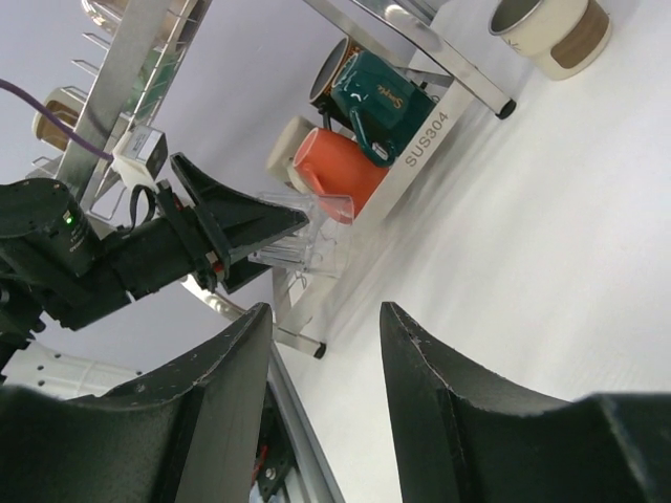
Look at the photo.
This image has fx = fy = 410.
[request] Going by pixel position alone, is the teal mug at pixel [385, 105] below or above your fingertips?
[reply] above
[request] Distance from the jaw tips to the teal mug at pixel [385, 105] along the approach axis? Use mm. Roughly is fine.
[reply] 344 millimeters
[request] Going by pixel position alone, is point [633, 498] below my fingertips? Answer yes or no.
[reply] yes
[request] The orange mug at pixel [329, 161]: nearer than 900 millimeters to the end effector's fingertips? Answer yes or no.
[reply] yes
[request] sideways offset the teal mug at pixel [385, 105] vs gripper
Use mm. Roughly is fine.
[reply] 61 millimeters right
